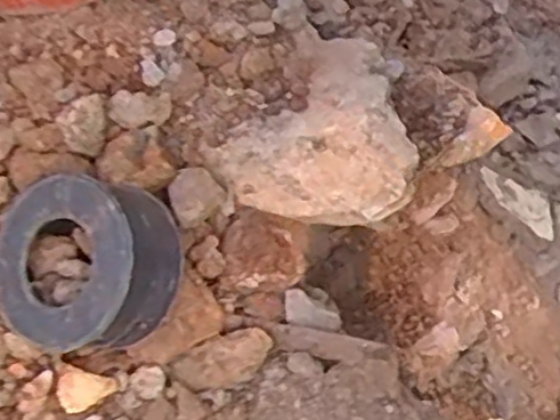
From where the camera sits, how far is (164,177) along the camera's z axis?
430mm

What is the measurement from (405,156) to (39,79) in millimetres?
204

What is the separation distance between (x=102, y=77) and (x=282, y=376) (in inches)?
7.52

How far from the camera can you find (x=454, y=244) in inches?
28.33

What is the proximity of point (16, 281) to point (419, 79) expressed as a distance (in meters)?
0.297

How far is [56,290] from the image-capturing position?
397 millimetres

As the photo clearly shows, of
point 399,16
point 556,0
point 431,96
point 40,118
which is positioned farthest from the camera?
point 556,0

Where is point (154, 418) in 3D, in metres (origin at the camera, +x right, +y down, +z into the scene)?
(-0.063, 0.104, 0.403)

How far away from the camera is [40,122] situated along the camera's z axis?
43.2 centimetres

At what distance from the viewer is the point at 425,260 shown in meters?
0.629

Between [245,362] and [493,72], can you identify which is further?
[493,72]

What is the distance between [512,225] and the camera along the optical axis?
0.725 meters

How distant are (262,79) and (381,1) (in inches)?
10.31

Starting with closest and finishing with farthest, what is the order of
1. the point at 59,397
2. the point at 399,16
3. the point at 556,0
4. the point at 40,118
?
the point at 59,397 < the point at 40,118 < the point at 399,16 < the point at 556,0

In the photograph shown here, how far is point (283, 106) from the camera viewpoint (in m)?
0.450

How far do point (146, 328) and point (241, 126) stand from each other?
126 mm

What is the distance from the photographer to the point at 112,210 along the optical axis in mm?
368

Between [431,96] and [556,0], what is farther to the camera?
[556,0]

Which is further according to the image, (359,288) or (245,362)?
(359,288)

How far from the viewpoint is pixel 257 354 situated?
416 mm

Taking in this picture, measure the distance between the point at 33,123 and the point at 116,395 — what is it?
14.8 centimetres

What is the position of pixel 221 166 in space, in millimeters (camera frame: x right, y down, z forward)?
(-32, -25, 448)

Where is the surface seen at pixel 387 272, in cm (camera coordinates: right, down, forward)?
(8.2, 4.8, 61.2)
